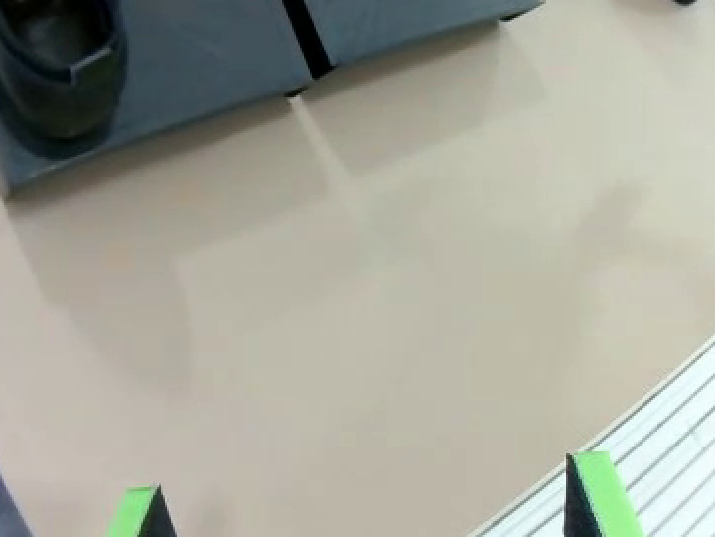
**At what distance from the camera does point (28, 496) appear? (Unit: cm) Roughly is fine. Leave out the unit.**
41

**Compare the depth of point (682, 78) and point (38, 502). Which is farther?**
point (682, 78)

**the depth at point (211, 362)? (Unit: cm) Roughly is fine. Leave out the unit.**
47

